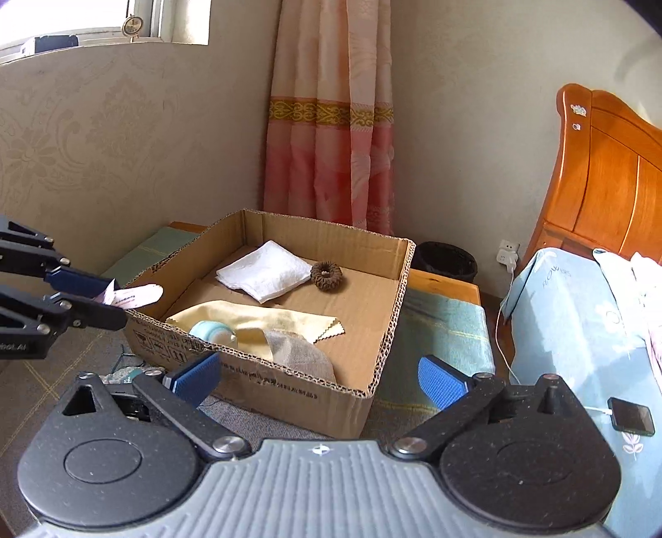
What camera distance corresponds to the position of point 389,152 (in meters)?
0.885

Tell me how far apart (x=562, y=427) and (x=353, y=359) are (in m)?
0.245

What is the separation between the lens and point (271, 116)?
2.418 feet

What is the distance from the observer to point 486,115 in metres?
0.863

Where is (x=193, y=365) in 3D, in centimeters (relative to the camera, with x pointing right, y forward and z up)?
(-4.9, 11.0, -3.2)

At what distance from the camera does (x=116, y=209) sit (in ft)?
1.353

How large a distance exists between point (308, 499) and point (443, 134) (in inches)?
46.22

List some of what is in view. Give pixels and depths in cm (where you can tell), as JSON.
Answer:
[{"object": "pink curtain", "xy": [331, 123], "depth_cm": 71.4}, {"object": "brown scrunchie", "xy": [326, 275], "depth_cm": 38.7}, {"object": "pale yellow cloth", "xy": [265, 320], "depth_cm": 29.8}, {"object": "folded white cloth", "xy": [265, 271], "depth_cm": 37.4}, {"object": "bed", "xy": [579, 323], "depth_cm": 53.6}, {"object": "phone", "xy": [633, 419]}]

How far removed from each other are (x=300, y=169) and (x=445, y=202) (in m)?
0.615

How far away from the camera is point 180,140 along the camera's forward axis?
50.2 centimetres

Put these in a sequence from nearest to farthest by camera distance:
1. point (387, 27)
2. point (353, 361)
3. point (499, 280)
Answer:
point (353, 361)
point (387, 27)
point (499, 280)

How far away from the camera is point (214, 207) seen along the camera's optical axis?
68.1 cm

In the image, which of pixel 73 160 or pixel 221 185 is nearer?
pixel 73 160

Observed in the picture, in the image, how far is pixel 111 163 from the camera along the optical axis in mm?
372

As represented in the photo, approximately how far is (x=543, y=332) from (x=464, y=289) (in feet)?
1.623

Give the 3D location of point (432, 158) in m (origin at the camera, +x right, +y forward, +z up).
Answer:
(0.412, 1.019, 0.466)

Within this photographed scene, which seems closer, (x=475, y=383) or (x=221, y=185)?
(x=475, y=383)

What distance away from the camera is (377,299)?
37.2 cm
